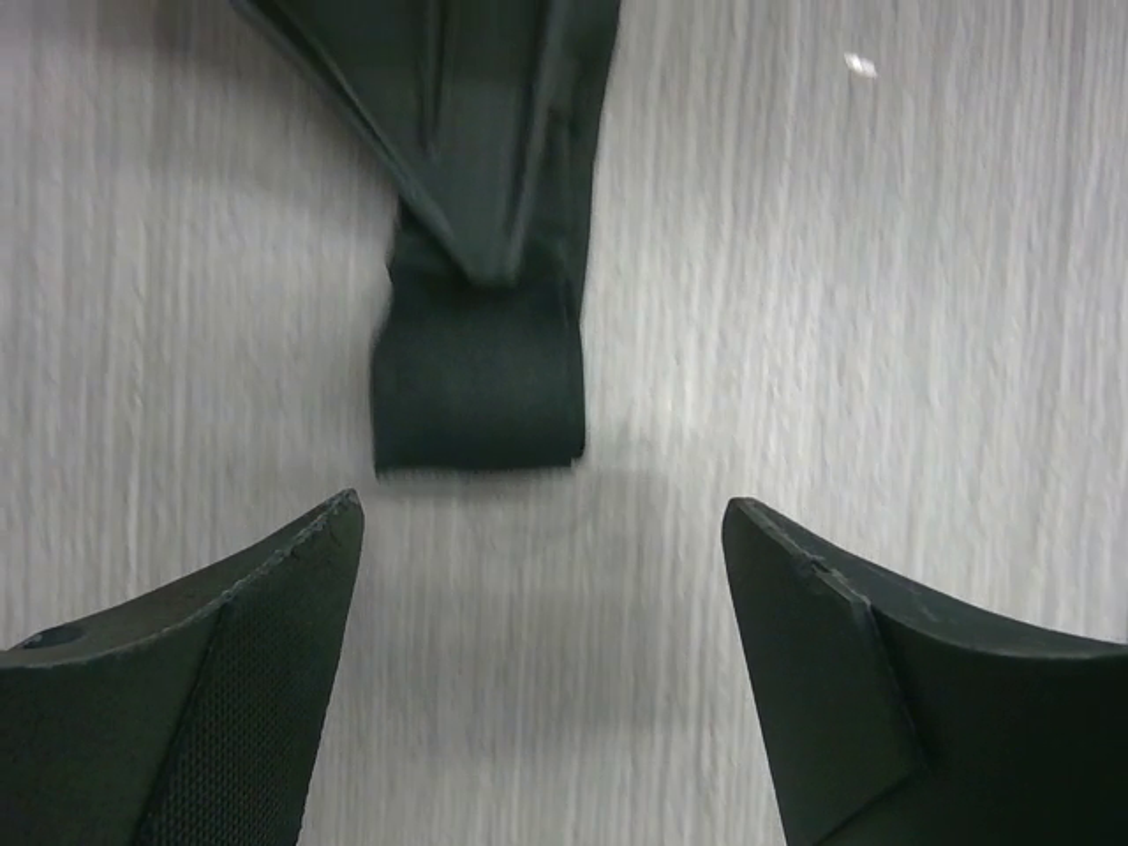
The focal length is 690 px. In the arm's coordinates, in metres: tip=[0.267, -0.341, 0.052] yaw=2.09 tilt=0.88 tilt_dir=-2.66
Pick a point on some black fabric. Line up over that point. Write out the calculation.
Black fabric: at (476, 96)
Spot straight below the gripper: (545, 495)
Offset right in the picture ≈ -0.015 m
Offset up in the picture ≈ 0.086 m
Picture right, in the arm's axes = (cos(yaw), sin(yaw)) = (cos(2.09), sin(2.09)) = (-0.496, 0.868)
Picture up, in the arm's axes = (-sin(yaw), cos(yaw)) = (-0.868, -0.496)
Move = offset right * picture right + offset up * picture up = -0.015 * (-0.496, 0.868) + 0.086 * (-0.868, -0.496) = (-0.067, -0.056) m
New position = tip + move = (0.267, -0.341) + (-0.067, -0.056) = (0.200, -0.397) m
Distance to move = sqrt((-0.067)^2 + (-0.056)^2) = 0.087 m
Lined up before the move (within 0.02 m)? 0.087 >= 0.02, so no
